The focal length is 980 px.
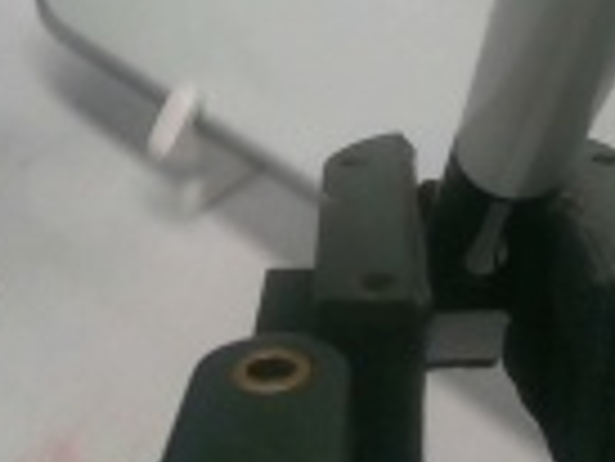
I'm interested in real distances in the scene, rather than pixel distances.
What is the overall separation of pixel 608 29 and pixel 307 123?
0.619 ft

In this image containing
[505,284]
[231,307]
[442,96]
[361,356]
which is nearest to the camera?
[361,356]

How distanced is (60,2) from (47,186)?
67mm

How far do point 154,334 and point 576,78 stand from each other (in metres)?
0.214

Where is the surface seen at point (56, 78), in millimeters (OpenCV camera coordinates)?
(-98, -60, 387)

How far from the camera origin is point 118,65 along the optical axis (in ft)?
1.040

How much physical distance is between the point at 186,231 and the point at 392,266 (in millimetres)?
221

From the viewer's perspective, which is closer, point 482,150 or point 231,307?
point 482,150

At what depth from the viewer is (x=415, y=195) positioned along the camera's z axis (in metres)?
0.100

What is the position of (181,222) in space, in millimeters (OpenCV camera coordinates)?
(-38, -3, 305)

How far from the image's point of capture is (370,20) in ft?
0.804

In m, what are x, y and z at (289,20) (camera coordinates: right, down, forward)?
(-0.004, -0.058, 0.265)

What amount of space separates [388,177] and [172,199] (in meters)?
0.215

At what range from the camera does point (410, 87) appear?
232mm

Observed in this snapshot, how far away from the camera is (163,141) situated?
0.939 ft

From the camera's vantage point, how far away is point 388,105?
23.7 cm

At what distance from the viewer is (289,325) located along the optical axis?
84 millimetres

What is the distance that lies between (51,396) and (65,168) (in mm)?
99

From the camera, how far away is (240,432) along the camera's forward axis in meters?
0.068

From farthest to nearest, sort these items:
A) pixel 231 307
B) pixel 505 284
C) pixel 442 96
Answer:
pixel 231 307 > pixel 442 96 > pixel 505 284

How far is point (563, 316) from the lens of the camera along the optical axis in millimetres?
89

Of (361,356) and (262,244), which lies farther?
(262,244)
